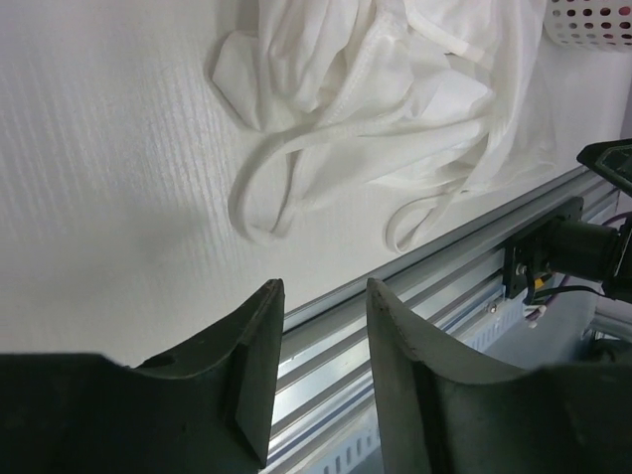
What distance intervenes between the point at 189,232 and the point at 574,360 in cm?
79.4

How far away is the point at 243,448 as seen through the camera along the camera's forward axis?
0.261ft

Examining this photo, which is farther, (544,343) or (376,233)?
(544,343)

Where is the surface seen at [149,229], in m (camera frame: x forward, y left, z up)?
(0.160, 0.068, 0.003)

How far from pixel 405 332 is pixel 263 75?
0.119 meters

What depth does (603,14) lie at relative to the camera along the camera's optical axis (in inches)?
11.23

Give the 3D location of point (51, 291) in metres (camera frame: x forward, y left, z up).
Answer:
(0.142, 0.097, -0.020)

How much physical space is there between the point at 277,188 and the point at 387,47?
0.082 meters

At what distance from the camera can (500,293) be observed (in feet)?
1.335

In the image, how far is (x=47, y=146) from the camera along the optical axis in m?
0.131

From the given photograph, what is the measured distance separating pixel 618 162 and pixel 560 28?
5.63 inches

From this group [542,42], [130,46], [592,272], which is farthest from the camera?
[592,272]

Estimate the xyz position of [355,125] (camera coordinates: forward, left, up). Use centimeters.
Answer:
(18.6, -1.9, 5.3)

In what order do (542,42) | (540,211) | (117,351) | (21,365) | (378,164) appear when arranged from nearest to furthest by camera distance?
(21,365) → (117,351) → (378,164) → (542,42) → (540,211)

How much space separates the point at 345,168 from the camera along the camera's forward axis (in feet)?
0.686

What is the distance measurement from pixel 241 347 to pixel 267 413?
0.127 ft

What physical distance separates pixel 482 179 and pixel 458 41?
0.115 m

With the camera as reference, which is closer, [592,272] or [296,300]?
[296,300]

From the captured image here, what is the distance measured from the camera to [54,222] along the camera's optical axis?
137mm

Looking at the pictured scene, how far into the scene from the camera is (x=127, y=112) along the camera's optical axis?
0.473 feet

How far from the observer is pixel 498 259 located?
39.0 cm

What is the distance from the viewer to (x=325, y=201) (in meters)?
0.207

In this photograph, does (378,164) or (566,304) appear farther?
(566,304)
